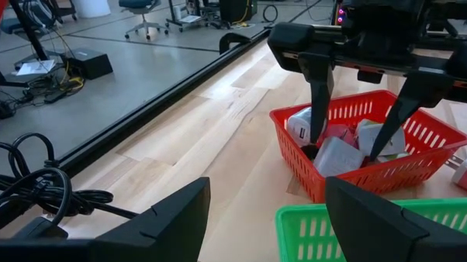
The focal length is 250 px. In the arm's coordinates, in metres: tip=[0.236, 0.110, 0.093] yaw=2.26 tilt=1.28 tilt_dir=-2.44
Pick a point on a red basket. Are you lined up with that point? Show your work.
Red basket: at (434, 139)
Where the gripper would land if lowered vertically: below the image
Offset right in the image ~ 0.173 m
Offset up in the image ~ 0.123 m
Image right, in the arm's axes = (cos(yaw), sin(yaw)) = (cos(2.26), sin(2.26)) = (-0.636, 0.772)
Image up, in the arm's axes = (-sin(yaw), cos(yaw)) = (-0.772, -0.636)
Move = offset right * image right + offset up * image up = 0.173 * (-0.636, 0.772) + 0.123 * (-0.772, -0.636) = (-0.205, 0.055) m
Target = tip + move = (0.236, 0.110) + (-0.205, 0.055) = (0.031, 0.165) m
Length of the move = sqrt((-0.205)**2 + 0.055**2) = 0.212 m
Lined up (within 0.02 m)? 0.212 >= 0.02, so no
